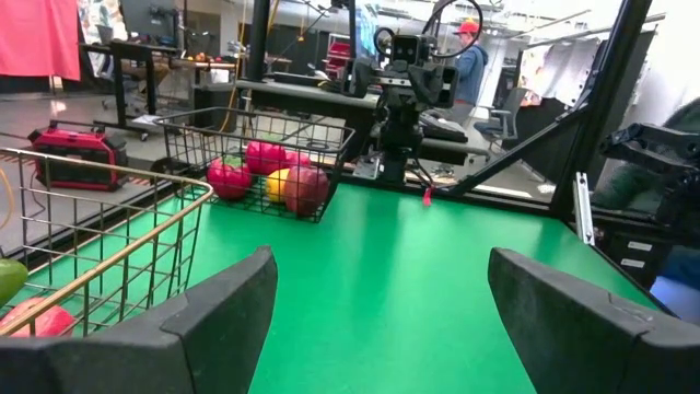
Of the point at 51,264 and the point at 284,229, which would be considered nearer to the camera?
the point at 51,264

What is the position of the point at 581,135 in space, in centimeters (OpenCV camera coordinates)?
(43.3, -12.4, 66.7)

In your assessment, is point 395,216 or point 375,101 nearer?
point 395,216

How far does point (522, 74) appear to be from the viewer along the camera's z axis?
4.415 m

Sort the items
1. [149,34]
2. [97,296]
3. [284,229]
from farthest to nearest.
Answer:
1. [149,34]
2. [284,229]
3. [97,296]

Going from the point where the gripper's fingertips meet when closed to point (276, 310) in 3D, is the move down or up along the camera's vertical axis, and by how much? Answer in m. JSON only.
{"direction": "down", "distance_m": 0.089}

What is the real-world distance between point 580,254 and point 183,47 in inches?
174.49

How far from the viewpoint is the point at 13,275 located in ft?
0.946

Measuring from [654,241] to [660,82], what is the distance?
372.1 cm

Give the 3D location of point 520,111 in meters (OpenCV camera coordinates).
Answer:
(2.086, -1.114, 4.406)

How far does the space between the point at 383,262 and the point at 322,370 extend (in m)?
0.198

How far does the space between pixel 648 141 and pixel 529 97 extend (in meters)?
3.992

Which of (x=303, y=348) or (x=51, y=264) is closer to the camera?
(x=303, y=348)

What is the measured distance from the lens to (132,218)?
0.470 metres

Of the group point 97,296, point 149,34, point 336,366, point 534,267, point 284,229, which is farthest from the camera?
point 149,34

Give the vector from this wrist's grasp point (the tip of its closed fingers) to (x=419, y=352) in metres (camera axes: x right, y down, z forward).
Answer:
(0.050, 0.118, 0.208)

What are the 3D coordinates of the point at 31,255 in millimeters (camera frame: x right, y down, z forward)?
(-333, 57, 362)

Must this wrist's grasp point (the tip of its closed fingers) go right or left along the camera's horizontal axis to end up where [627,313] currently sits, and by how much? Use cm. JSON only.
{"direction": "right", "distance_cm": 4.0}

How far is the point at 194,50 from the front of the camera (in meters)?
4.327

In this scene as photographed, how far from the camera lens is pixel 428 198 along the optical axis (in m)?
0.703

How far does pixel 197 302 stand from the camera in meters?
0.070

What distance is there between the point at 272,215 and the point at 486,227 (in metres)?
0.367

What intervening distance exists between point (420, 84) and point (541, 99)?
4.308 metres

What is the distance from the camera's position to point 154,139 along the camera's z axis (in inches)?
144.78

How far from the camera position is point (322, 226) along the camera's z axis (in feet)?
1.764

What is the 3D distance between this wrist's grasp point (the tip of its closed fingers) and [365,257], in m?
0.361

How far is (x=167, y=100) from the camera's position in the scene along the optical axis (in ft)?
14.127
